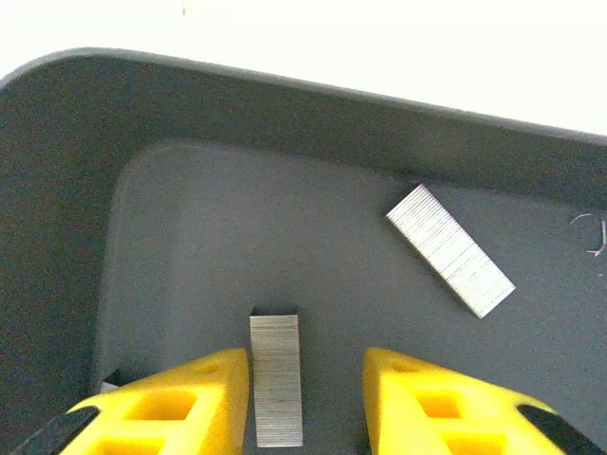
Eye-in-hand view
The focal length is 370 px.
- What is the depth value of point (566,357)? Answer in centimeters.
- 10.1 cm from the camera.
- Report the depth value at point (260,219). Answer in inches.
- About 3.9 in.
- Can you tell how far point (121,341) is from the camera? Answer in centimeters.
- The camera is 10.4 cm from point (121,341).
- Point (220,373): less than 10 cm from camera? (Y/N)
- Y.
